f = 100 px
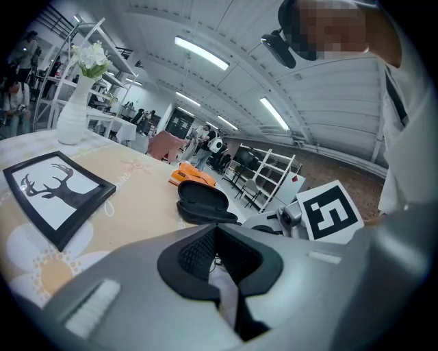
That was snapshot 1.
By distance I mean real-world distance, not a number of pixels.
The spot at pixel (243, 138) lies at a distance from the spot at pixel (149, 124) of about 5.02 m.
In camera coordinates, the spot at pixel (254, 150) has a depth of 4.22 m.
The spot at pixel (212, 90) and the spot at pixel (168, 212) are 4.07 m apart.
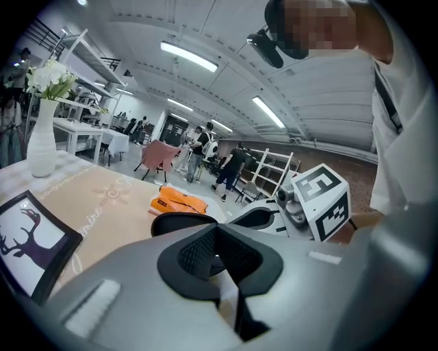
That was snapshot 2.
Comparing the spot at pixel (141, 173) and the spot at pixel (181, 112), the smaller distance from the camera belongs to the spot at pixel (141, 173).
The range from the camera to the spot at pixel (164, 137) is 4.97 m.
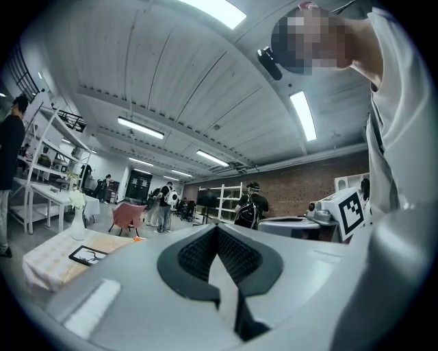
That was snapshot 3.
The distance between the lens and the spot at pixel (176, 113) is 2.08 m.
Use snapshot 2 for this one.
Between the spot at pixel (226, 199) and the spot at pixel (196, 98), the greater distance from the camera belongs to the spot at pixel (196, 98).
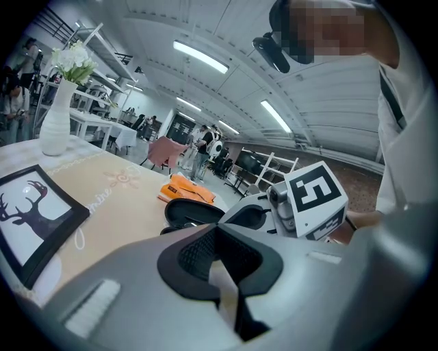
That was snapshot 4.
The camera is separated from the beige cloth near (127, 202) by 0.19 m.
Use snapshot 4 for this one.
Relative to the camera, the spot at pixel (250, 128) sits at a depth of 4.46 m.
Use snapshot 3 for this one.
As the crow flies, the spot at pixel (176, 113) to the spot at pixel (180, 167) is 3.69 m.
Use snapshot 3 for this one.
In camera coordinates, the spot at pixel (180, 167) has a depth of 5.46 m.
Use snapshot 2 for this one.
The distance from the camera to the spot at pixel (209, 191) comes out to 3.05 m.
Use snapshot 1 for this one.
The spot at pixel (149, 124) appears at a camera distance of 4.60 m.
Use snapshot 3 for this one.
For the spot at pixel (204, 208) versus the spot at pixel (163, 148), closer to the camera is the spot at pixel (163, 148).
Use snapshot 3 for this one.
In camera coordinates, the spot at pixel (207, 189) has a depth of 4.95 m.
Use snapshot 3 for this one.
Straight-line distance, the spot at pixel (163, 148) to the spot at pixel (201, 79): 3.18 m.
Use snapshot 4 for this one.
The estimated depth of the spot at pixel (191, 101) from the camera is 4.40 m.
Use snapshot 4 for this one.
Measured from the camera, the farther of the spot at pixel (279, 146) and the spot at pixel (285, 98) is the spot at pixel (279, 146).
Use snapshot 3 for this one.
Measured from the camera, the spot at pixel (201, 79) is 1.32 m away.
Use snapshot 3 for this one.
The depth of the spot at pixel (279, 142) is 2.54 m.
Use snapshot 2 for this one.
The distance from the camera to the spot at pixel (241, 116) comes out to 3.73 m.
